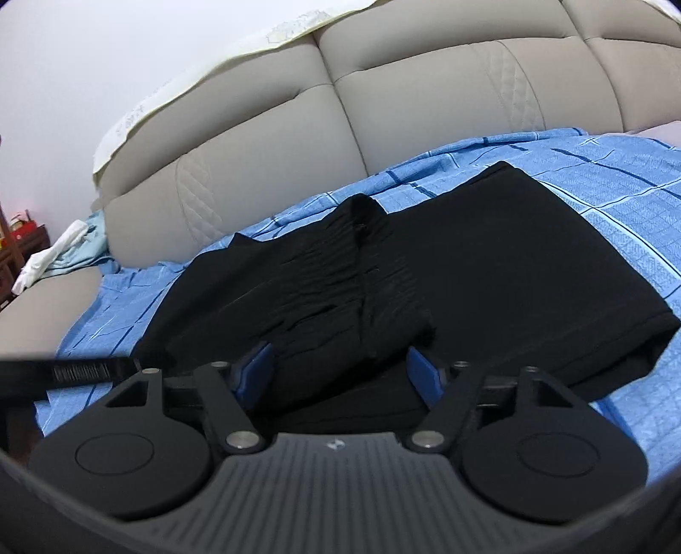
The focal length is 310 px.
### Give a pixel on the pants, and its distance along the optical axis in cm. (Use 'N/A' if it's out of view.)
(426, 273), 18.8 cm

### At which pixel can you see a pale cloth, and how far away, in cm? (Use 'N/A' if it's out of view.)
(186, 83), 59.0 cm

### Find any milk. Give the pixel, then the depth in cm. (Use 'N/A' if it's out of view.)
N/A

